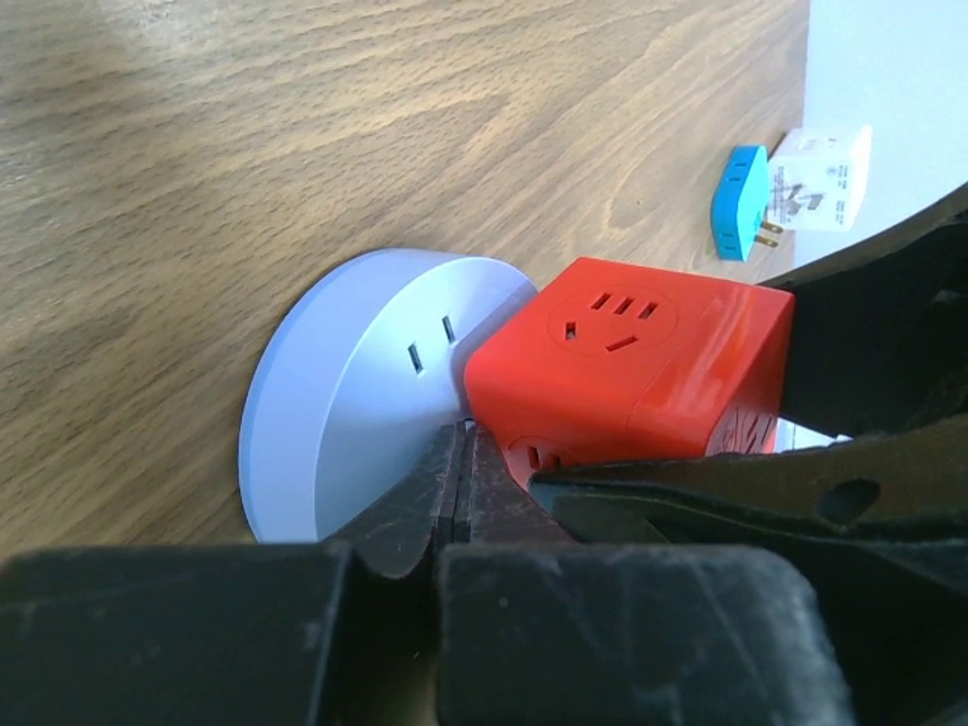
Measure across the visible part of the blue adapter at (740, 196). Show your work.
Actual size ≈ 7.2 cm
Edge pixels: (730, 261), (749, 146)
Size in the image = √((749 - 730)² + (261 - 146)²) = 117 px
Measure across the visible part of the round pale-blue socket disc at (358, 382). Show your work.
Actual size ≈ 8.0 cm
Edge pixels: (243, 498), (483, 257)
Size in the image = √((483 - 243)² + (498 - 257)²) = 340 px
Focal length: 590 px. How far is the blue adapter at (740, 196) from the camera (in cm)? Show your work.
Distance = focal length × actual size / size in the image = 590 × 7.2 / 117 = 36.3 cm
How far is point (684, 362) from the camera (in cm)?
12.4
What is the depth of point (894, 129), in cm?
50.2
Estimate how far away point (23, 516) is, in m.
0.10
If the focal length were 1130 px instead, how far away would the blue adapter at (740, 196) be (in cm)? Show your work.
Distance = focal length × actual size / size in the image = 1130 × 7.2 / 117 = 69.5 cm
